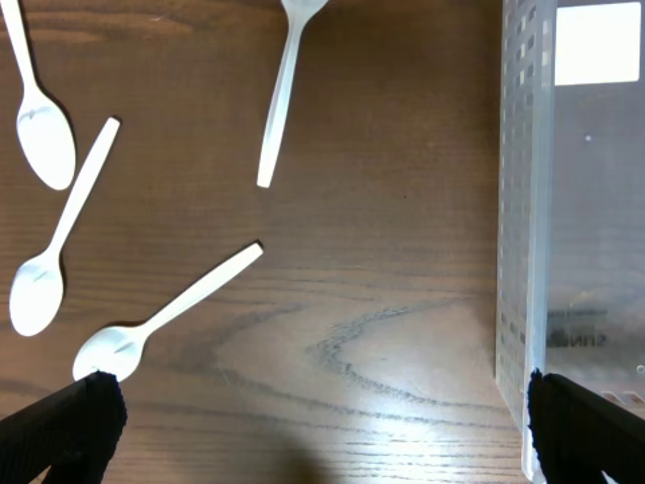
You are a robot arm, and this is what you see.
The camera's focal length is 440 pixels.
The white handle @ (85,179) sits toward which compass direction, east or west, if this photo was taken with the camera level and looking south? east
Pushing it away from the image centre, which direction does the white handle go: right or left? left
